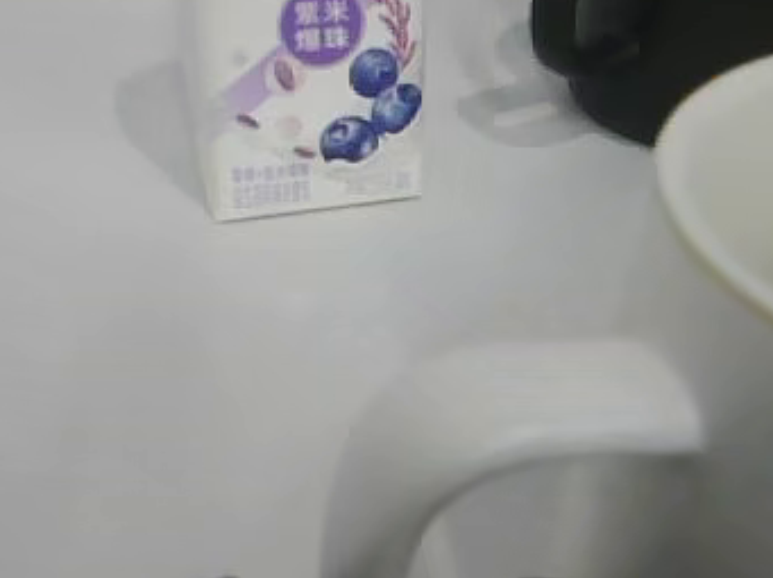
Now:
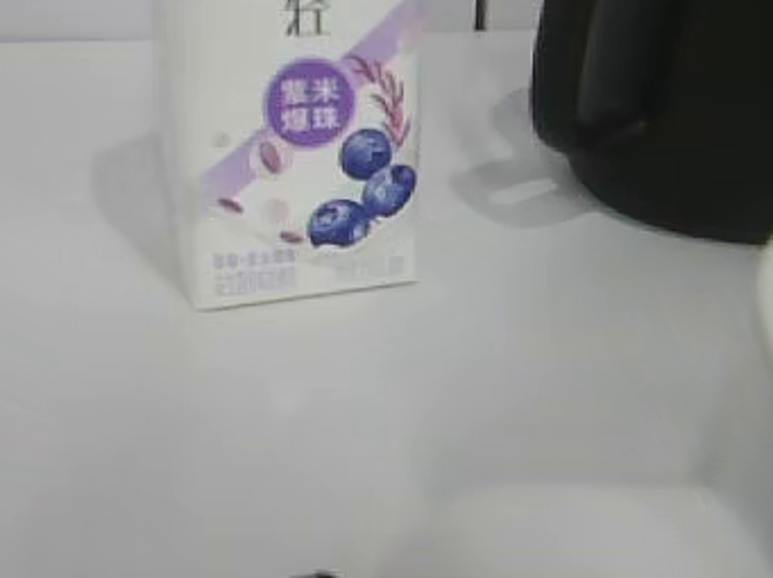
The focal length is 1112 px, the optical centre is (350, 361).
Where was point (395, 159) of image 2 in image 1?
[401, 78]
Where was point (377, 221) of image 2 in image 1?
[385, 137]
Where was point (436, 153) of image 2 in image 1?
[442, 78]
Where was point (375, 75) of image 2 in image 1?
out of view
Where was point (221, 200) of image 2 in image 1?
[238, 116]
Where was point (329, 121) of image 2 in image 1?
[340, 41]
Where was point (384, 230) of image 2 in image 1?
[391, 146]
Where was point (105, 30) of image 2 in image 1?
out of view
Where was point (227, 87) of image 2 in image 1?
[245, 8]
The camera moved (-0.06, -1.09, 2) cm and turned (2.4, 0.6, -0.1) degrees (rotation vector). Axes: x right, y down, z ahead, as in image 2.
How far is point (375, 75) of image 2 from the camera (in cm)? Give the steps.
Same point in image 1: out of view, so can't triangulate
Depth by eye ≈ 23.1 cm
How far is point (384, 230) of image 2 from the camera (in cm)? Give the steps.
Same point in image 1: (391, 146)
Lens distortion: small
With the camera's turn undone = (391, 146) rotated by (-2.4, -0.6, 0.1) degrees = (379, 194)
Disparity in y = 194 - 230 = -36 px
Pixels from centre = 194 - 361 = -167 px
Depth = (focal length * move down - pixels from centre * move ahead) / disparity = (1112 * (-1.09) - (-167) * 2) / (-36) = (-1212.08 - (-334)) / (-36) = -878.08 / (-36) = 24.4 cm
